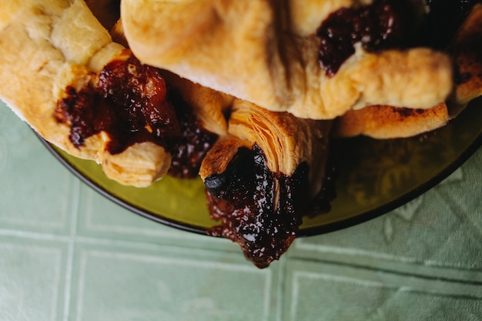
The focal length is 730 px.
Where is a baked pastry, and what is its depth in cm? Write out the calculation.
Location: (266, 178)
Edge pixels: (246, 256), (281, 113)
Span in the image = sqrt((281 - 246)**2 + (256 - 113)**2) = 147 px
Real span ~ 5.5 cm
Depth = focal length * real span / span in the image = 730 * 5.5 / 147 = 27.3 cm
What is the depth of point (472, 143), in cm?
29.3
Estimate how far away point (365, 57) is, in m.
0.23
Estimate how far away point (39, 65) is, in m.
0.26
